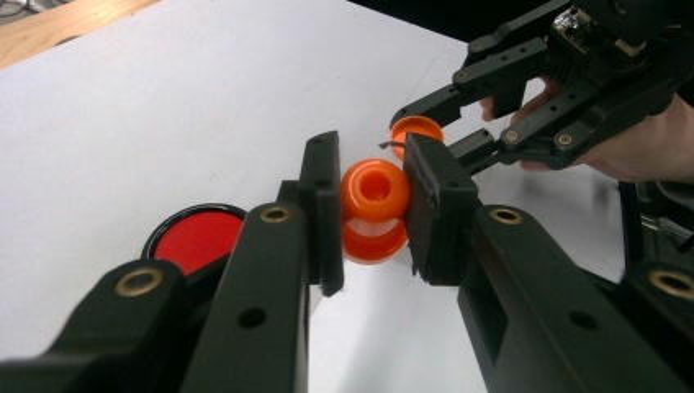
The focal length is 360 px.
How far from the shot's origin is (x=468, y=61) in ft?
0.636

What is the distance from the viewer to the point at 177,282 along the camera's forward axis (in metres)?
0.060

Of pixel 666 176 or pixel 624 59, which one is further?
pixel 666 176

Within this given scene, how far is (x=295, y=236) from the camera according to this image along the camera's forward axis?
0.231ft

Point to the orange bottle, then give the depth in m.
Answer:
(374,212), 0.100 m

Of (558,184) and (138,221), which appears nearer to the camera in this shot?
(138,221)

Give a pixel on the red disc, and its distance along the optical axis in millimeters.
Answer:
(193,239), 202 millimeters

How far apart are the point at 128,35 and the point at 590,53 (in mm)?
392

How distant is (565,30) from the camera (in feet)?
0.564

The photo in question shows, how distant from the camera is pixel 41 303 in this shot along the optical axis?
0.180 metres

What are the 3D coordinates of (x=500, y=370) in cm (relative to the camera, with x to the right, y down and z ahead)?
(2.9, 3.3, 6.5)

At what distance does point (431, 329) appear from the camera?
0.660 feet

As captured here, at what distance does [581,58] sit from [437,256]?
0.469 feet

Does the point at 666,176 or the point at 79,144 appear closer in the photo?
the point at 666,176

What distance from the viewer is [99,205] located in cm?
22.2

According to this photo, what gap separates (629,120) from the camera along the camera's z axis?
0.163m

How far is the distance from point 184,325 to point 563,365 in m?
0.059

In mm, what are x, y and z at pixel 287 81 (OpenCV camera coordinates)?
(-55, -109, 336)

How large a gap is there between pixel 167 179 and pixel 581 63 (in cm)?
25.2
